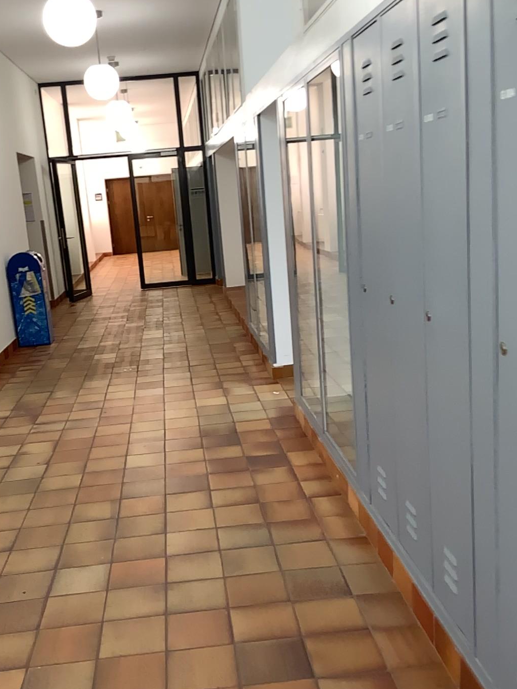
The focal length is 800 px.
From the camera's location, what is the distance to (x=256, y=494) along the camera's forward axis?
429cm

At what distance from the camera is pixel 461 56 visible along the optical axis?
7.01ft

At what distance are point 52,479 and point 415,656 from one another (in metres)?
2.60

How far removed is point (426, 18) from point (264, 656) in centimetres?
214

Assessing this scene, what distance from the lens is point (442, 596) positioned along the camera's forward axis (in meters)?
2.72

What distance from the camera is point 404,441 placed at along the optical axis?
119 inches

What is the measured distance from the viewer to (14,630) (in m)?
3.04

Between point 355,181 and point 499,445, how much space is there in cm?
162

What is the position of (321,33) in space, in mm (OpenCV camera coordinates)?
(269, -1341, 3520)

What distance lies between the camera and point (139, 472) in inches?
185

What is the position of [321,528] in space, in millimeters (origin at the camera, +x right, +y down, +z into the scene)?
(298, 878, 3829)

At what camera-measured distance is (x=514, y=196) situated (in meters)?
1.90

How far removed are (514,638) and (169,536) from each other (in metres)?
2.02

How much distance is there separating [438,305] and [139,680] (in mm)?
1591

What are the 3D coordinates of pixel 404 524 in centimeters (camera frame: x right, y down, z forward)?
(56, 70, 313)

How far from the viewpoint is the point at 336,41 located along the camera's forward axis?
3.43m

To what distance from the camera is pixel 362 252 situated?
3.36 meters

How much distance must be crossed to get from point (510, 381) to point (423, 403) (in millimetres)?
724
